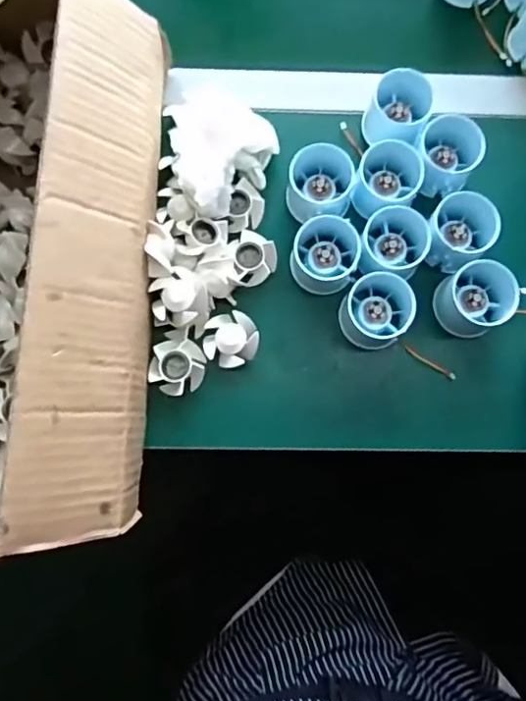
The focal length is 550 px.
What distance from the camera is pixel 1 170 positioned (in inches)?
18.08

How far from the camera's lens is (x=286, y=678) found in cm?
51.8

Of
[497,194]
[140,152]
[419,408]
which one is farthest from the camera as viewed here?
[497,194]

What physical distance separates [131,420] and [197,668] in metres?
0.299

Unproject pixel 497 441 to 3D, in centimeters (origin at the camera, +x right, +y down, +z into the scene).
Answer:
(19.3, 7.3, 45.1)

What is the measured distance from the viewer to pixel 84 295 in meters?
0.375

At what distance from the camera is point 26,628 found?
0.740 m

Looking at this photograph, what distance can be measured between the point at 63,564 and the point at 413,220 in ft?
2.095

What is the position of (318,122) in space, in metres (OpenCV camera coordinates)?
(0.050, -0.208, 0.480)

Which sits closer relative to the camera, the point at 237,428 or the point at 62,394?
the point at 62,394

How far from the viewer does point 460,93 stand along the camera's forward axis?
0.511m

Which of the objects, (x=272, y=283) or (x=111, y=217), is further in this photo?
(x=272, y=283)

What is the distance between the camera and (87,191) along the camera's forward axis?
380mm

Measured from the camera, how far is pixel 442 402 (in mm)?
456

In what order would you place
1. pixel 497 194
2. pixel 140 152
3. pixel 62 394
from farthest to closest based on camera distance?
pixel 497 194, pixel 140 152, pixel 62 394

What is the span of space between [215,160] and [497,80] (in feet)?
1.006

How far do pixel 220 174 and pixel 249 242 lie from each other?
0.199ft

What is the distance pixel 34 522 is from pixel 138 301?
0.525ft

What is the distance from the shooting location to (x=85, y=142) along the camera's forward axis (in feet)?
1.244

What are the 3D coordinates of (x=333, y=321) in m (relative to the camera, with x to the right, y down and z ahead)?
(0.059, -0.026, 0.462)

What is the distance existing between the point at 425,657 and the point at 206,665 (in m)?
0.207

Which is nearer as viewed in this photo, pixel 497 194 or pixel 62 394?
pixel 62 394

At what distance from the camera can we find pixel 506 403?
452mm
